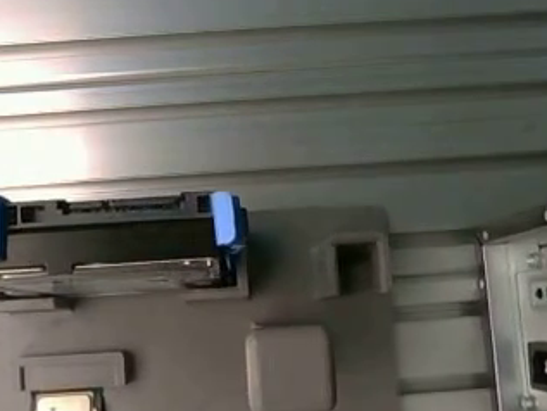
Quick one: depth of the grey tray at (188, 380)? Use metres.
roughly 0.352 metres
Between the disk at (75, 230) and the spot at (363, 216), which is at greater depth?
the spot at (363, 216)
Work out how far the spot at (183, 344) is from the camera's viewpoint. Use metres.
roughly 0.355 metres
the depth at the spot at (256, 189)? Use metres.
roughly 0.378 metres
Does the spot at (142, 88) sit beyond the 0.49 metres mark from the camera?
no
Let me know the depth of the spot at (345, 16). Use metres.
roughly 0.396 metres
How far is the spot at (254, 190) from me, looking through this camera? Use metres.
roughly 0.377 metres
